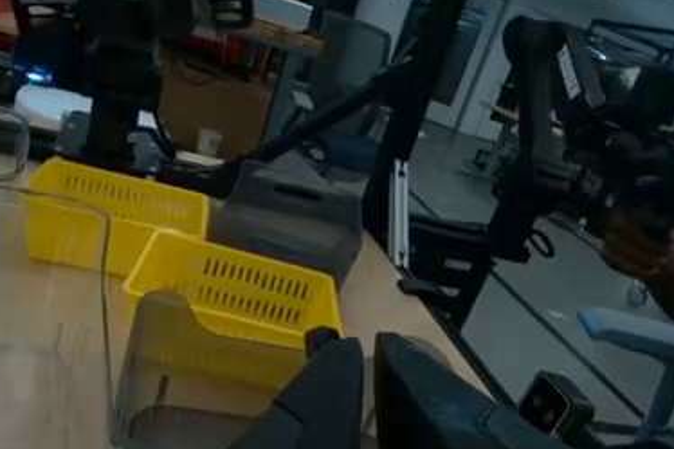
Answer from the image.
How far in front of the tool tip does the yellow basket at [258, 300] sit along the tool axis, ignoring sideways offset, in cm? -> I'd say 37.4 cm.
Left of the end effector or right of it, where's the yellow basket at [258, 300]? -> Left.
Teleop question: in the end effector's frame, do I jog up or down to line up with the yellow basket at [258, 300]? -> The gripper should go down.
